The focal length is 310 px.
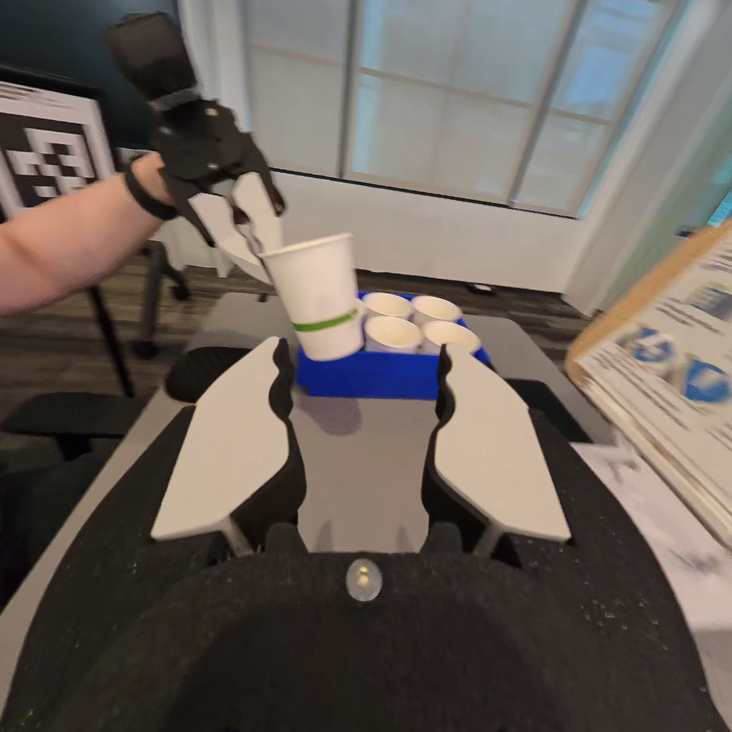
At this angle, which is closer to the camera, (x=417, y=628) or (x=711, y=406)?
(x=417, y=628)

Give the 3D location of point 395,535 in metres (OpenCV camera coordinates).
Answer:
(0.033, 0.189, 0.343)

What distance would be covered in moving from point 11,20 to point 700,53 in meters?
3.863

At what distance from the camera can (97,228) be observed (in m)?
0.346

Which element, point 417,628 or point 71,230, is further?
point 71,230

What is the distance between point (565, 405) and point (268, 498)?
647mm

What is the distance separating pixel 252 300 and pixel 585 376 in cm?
67.2

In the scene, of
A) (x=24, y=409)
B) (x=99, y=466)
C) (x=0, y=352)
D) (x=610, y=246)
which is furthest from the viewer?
(x=610, y=246)

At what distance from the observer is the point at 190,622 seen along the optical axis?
44mm

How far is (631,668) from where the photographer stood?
0.043m

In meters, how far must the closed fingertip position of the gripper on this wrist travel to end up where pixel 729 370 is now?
0.370

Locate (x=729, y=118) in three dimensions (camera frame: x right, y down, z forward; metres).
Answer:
(2.586, -1.761, 2.187)

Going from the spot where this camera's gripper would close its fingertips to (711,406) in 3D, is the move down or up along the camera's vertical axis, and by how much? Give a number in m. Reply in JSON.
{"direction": "down", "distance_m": 0.048}

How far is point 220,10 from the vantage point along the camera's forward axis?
1.933 m

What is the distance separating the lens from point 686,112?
7.392 ft

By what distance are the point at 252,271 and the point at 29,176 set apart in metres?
0.676

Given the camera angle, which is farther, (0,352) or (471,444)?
(0,352)

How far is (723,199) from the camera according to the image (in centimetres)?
291.7

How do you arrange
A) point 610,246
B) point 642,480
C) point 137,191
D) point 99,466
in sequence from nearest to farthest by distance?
1. point 137,191
2. point 642,480
3. point 99,466
4. point 610,246

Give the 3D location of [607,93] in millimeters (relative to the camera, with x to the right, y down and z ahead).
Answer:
(1872, -2118, 2384)

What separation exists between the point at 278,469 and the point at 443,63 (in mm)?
3125

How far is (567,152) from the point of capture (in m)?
2.593

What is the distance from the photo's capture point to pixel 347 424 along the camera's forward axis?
1.515ft

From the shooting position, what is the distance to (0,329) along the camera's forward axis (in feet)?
5.340

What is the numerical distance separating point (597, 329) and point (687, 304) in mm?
90

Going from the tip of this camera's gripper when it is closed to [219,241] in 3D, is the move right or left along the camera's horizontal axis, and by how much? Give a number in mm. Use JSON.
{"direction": "left", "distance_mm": 130}

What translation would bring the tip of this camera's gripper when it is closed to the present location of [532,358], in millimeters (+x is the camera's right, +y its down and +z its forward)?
(378, -8, 555)
